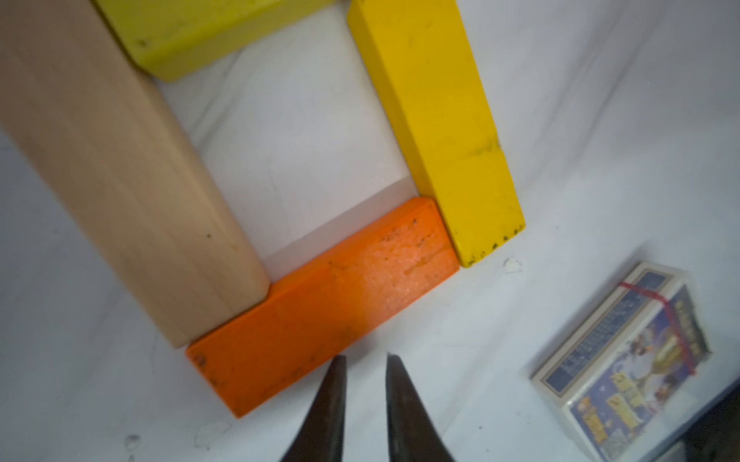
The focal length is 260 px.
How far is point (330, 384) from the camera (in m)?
0.080
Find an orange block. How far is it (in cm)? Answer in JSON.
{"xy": [348, 291], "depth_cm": 8.7}
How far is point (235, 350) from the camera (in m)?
0.079
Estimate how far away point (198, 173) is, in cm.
7.2
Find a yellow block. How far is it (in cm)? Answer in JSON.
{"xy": [409, 34], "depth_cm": 7.7}
